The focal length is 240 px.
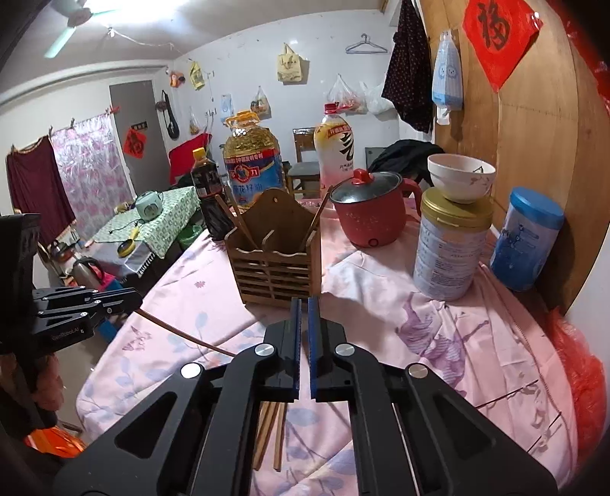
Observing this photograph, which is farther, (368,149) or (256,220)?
(368,149)

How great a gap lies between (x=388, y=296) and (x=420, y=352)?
12.7 cm

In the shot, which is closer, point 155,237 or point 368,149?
point 155,237

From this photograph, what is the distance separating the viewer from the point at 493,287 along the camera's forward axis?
12.99 inches

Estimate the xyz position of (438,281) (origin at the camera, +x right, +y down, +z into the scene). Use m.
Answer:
(0.228, 0.063, 0.352)

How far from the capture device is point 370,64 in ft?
5.973

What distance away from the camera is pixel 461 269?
32.1 cm

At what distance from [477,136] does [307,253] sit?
0.739 m

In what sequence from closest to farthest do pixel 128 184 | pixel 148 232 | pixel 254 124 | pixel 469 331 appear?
pixel 469 331
pixel 254 124
pixel 148 232
pixel 128 184

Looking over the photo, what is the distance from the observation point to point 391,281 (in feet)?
1.397

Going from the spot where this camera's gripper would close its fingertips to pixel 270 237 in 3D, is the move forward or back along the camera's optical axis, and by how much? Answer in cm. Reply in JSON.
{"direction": "forward", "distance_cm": 23.3}

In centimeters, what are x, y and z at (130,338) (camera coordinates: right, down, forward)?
(-36.1, 19.5, 35.8)

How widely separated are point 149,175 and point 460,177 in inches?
126.29

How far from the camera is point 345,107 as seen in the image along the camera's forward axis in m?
2.087

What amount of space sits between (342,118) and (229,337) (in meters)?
0.567

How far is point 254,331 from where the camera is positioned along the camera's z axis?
1.221 feet

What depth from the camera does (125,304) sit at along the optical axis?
163 millimetres

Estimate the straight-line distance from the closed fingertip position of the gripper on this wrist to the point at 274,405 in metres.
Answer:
0.221

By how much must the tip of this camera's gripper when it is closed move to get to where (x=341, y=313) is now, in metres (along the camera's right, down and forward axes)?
(0.060, 0.081, 0.254)

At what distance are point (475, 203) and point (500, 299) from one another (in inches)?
7.24

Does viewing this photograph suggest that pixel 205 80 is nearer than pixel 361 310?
No

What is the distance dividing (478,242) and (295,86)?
2529 millimetres

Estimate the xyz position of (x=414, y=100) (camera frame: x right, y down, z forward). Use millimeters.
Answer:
(565, -742, 946)

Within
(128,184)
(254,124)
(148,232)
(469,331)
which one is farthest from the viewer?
(128,184)

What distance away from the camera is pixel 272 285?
0.382m

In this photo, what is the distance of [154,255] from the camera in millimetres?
1482

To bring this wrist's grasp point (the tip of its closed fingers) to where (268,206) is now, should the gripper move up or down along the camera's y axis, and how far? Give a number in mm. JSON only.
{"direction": "up", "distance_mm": 99}
